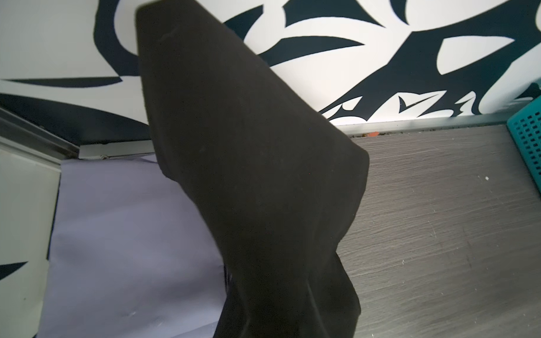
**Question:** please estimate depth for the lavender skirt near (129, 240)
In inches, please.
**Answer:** It's roughly 9.9 in from the lens.

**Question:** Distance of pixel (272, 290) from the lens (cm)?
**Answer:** Its depth is about 7.7 cm.

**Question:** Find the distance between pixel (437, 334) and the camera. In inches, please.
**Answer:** It's roughly 11.6 in from the lens.

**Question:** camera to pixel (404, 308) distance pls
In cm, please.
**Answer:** Maybe 29.9 cm.

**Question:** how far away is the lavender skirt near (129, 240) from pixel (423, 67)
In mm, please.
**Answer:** ~462 mm

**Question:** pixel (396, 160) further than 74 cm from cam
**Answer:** Nope.

